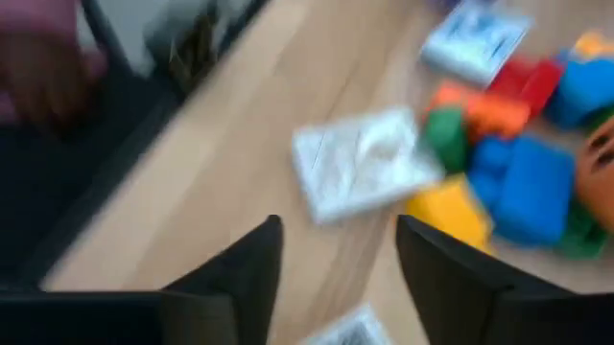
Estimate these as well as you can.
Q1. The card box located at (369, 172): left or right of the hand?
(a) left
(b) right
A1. (b) right

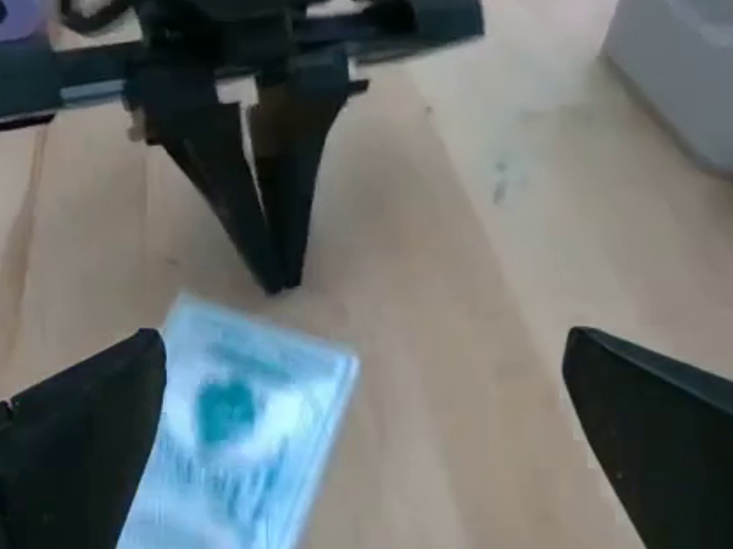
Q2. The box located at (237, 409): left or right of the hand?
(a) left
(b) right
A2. (a) left

